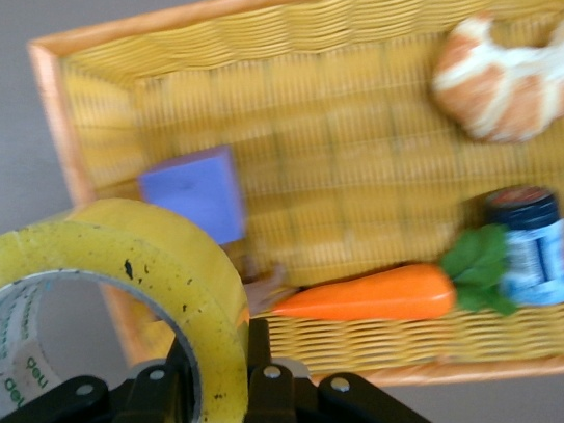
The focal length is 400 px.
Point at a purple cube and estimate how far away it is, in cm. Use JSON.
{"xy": [194, 185], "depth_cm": 27.8}
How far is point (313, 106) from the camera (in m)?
0.315
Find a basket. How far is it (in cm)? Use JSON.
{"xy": [305, 74], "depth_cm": 30.9}
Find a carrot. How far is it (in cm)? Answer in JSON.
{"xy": [413, 290], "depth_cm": 31.0}
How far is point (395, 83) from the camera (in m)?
0.305
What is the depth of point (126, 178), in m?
0.315
